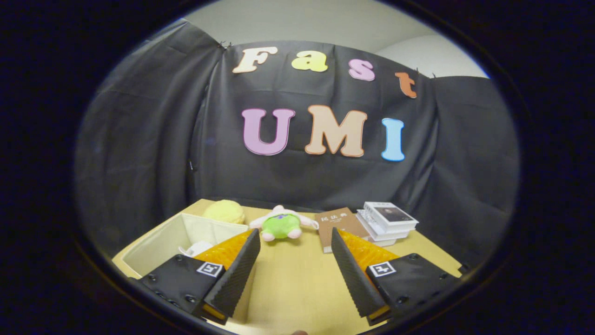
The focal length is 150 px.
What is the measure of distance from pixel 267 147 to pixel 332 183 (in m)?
0.456

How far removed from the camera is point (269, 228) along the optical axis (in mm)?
468

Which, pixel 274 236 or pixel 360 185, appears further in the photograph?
pixel 360 185

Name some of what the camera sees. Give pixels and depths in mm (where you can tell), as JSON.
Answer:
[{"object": "brown book", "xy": [339, 223], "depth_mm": 570}, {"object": "wooden table", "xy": [297, 284], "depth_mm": 299}, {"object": "beige fabric storage box", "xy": [161, 244]}, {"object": "yellow round plush", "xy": [225, 211], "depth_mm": 493}]

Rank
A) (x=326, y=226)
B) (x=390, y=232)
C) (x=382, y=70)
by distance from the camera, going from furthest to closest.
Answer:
1. (x=382, y=70)
2. (x=326, y=226)
3. (x=390, y=232)

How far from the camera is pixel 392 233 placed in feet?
1.482

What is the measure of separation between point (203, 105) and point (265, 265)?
1119 mm

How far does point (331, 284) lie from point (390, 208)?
1.719 ft

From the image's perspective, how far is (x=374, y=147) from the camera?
86.4 centimetres

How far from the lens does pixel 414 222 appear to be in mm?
469

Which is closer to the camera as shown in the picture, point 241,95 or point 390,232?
point 390,232

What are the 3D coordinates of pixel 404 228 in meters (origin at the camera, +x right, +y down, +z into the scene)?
(0.406, 0.246, 0.459)

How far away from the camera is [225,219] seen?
467mm

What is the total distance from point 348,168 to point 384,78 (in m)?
0.831

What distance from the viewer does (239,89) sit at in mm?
800

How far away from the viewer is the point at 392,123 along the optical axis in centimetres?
83.3

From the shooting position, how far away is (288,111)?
2.725 ft

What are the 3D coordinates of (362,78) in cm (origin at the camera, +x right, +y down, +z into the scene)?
(42.3, -74.2, 78.4)
